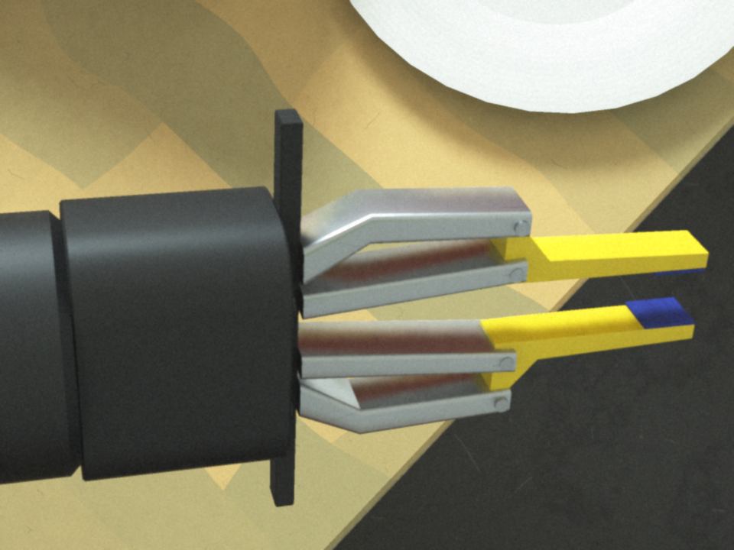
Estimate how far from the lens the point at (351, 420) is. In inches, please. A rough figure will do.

15 in.

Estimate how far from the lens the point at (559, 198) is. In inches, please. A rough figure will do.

25 in.

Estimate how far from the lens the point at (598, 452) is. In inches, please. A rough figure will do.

48 in.

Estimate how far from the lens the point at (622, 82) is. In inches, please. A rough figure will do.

25 in.

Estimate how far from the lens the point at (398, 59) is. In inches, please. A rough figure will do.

25 in.

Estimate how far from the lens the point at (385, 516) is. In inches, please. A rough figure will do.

48 in.

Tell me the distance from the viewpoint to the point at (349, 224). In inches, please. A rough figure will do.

I'd estimate 14 in.

